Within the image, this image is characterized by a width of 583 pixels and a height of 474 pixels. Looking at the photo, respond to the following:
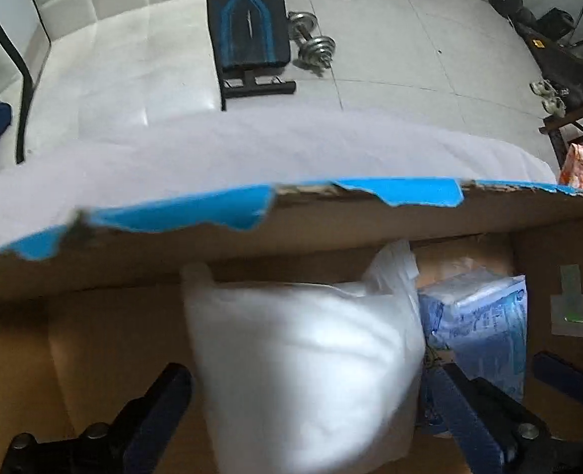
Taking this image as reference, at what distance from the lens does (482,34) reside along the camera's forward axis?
4.367ft

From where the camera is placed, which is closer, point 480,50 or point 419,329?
point 419,329

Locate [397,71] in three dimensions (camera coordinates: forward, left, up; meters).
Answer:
(1.107, -0.423, 0.699)

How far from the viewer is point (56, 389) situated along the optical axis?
12.6 cm

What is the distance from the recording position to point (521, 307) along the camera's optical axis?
13.9 cm

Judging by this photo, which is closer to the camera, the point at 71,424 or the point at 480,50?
the point at 71,424

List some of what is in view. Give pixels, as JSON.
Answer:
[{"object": "white soft pillow", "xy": [309, 378]}]

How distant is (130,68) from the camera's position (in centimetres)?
50.7

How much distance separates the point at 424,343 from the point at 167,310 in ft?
0.440

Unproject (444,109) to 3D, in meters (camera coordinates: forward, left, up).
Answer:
(1.118, -0.628, 0.558)

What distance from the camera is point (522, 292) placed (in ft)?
0.459

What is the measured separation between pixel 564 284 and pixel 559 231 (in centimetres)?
3.6

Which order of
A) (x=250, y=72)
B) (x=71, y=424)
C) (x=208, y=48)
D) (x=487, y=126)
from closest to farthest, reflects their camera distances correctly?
(x=71, y=424), (x=208, y=48), (x=250, y=72), (x=487, y=126)

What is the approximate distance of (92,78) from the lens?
0.492 m

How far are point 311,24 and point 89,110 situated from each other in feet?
2.939

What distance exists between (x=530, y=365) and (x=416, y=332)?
13.2 centimetres

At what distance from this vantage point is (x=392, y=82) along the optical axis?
1.088 metres

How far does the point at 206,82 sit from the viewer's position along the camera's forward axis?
0.511m
